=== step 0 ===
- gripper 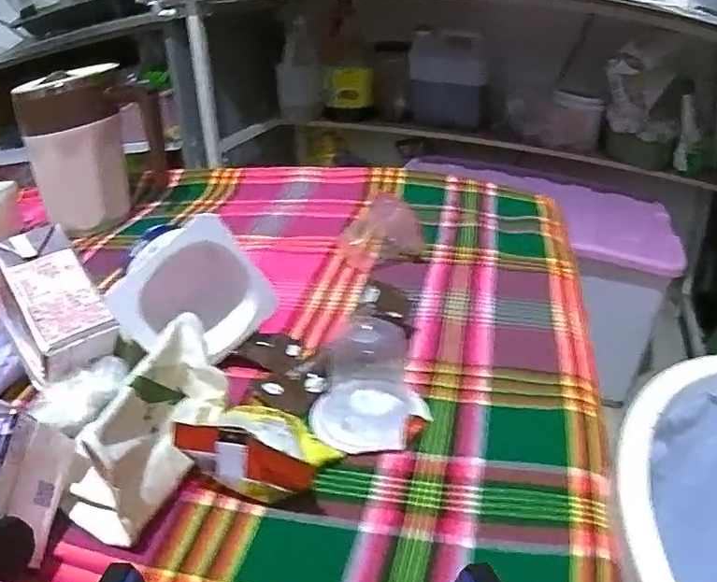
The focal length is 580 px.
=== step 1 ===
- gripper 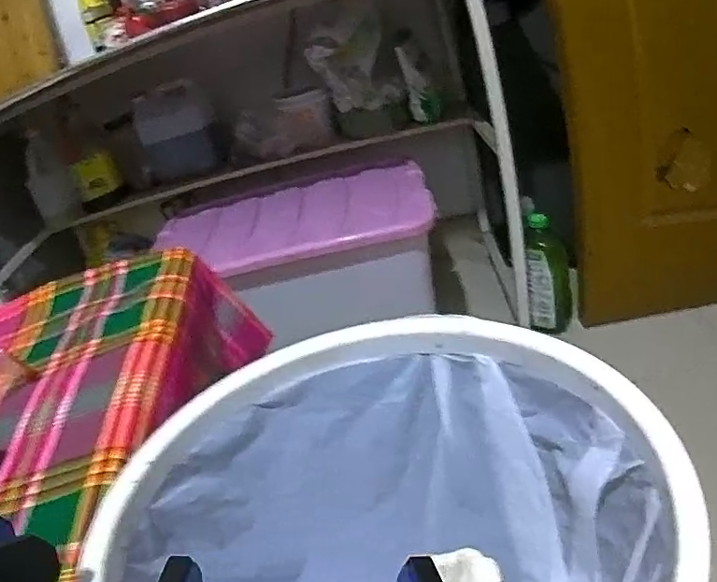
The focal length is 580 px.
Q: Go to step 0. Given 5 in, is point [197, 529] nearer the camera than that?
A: No
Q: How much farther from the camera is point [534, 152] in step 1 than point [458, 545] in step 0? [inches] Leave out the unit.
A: 36.3
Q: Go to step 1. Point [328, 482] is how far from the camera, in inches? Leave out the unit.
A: 11.7
